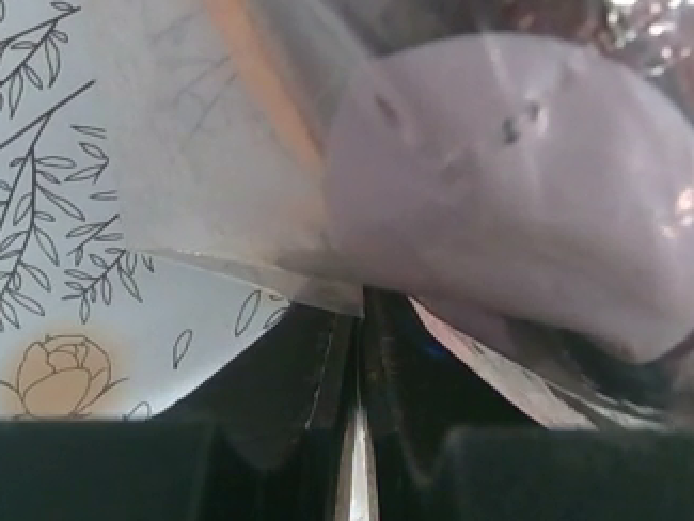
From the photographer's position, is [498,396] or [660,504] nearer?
[660,504]

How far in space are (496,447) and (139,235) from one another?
0.118 metres

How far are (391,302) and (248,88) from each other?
4.3 cm

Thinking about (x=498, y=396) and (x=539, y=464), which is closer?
(x=539, y=464)

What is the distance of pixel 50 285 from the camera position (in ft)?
0.471

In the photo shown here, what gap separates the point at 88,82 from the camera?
0.127m

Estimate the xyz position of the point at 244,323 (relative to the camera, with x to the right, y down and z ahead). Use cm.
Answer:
(-1.9, 1.1, 15.9)

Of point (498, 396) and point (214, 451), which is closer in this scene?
point (214, 451)

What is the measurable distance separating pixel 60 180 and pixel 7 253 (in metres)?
0.016

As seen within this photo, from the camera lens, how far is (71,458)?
3.3 centimetres

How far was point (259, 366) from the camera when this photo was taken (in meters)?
0.094

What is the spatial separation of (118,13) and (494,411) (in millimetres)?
81

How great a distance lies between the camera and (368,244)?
0.453 ft

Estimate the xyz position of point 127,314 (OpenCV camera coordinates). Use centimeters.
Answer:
(-3.9, 0.9, 15.1)

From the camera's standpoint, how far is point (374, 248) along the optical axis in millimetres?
138

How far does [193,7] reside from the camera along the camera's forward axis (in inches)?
4.97

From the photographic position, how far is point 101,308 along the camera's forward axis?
14.9 cm

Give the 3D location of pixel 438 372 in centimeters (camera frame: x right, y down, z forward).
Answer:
(1.0, 1.2, 9.2)

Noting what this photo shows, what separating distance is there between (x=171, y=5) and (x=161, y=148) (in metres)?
0.024

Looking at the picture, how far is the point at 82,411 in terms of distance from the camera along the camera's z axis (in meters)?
0.159

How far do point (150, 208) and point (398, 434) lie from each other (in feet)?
0.265
